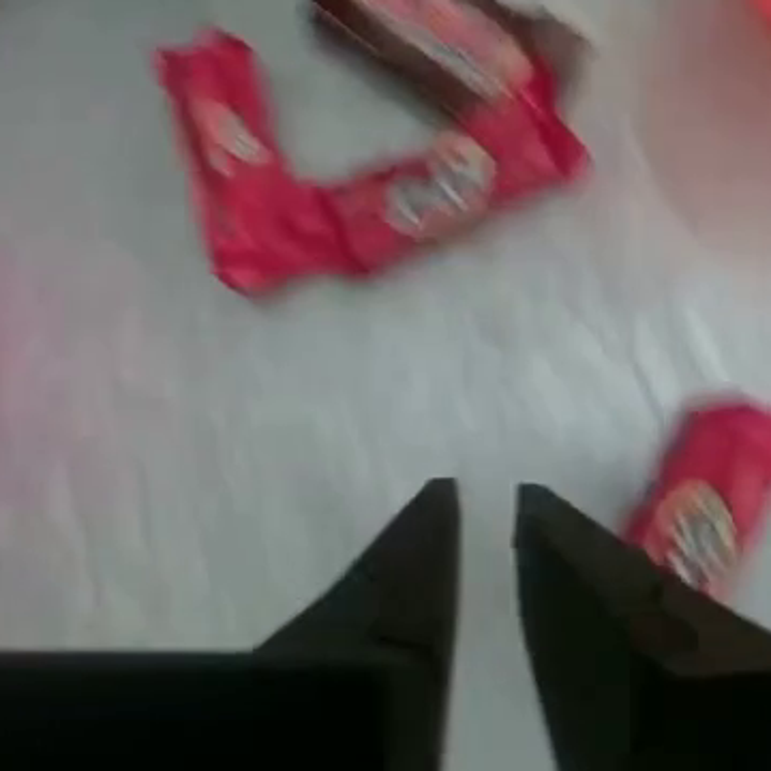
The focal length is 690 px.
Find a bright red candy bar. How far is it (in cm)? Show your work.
Location: (739, 446)
Edges: (667, 456), (764, 517)
Apparent size = sqrt((764 - 667)**2 + (517 - 456)**2) = 115 px
Real size ~ 2.9 cm
Depth = focal length * real size / apparent size = 690 * 2.9 / 115 = 17.4 cm
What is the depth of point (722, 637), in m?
0.062
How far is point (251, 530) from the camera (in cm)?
22.1
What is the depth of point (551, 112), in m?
0.205
